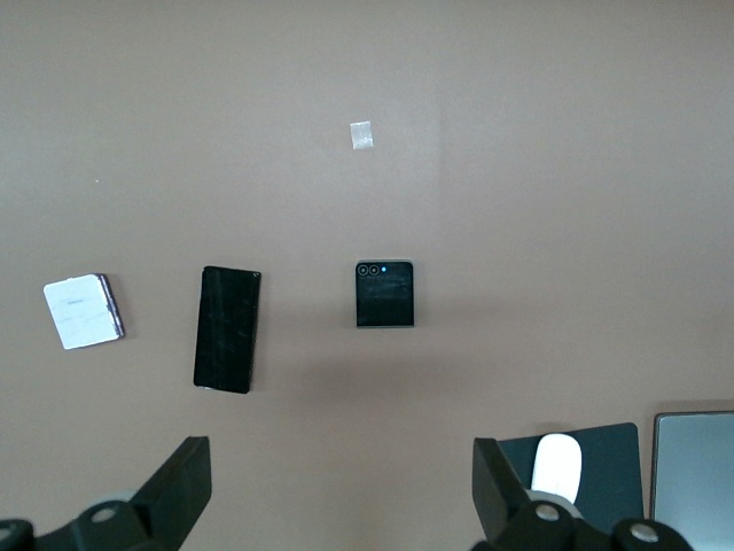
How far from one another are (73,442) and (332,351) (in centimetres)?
37.1

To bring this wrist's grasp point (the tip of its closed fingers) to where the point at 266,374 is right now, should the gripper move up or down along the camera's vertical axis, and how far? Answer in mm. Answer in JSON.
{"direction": "down", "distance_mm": 59}

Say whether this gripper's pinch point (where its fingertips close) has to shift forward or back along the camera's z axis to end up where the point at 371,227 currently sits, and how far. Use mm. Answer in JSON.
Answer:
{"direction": "forward", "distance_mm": 377}

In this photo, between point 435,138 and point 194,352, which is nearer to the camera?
point 435,138

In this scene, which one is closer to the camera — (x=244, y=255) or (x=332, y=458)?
(x=244, y=255)

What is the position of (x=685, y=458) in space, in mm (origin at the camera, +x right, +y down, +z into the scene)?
(409, 231, 572)

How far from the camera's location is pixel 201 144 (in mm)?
528

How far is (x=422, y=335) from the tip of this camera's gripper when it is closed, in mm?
405

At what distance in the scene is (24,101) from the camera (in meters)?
0.522

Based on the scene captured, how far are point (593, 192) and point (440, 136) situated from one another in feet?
0.643

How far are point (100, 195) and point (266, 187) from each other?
8.09 inches

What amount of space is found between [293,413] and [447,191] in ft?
1.132

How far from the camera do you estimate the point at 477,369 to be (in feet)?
1.861

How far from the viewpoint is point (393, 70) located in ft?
1.679

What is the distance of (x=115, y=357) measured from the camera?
0.572 metres

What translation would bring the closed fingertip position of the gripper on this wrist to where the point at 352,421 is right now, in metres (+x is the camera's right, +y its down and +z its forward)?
(-0.013, 0.123, 0.417)

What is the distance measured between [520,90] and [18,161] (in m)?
0.605

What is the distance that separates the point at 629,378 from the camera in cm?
56.7

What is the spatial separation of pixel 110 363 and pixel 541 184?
588 millimetres

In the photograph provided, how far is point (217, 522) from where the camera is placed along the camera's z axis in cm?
60.6

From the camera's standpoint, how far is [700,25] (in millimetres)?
500

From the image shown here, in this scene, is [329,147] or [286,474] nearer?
[329,147]

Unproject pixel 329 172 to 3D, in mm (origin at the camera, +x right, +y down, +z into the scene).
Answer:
(-49, -129, 532)

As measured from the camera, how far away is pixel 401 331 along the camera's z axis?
561 millimetres

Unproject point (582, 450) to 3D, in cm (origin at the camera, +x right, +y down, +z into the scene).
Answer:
(27.6, 22.2, 57.6)
